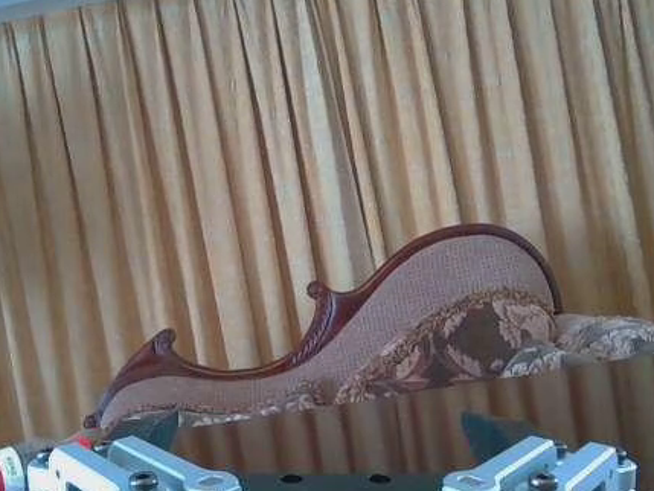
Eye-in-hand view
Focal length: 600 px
Seen from the camera, the surface at <570, 220> lies at a depth of 8.6 ft.
As the crow flies, the surface at <540, 282> to the surface at <337, 243> is 2.8 ft.
Looking at the surface at <391, 69> and the surface at <452, 342>, the camera sits closer to the surface at <452, 342>.
As the crow flies, the surface at <604, 232> to the surface at <391, 69> is 3.8 ft.
The camera depth at the surface at <540, 282> is 6.7 ft.
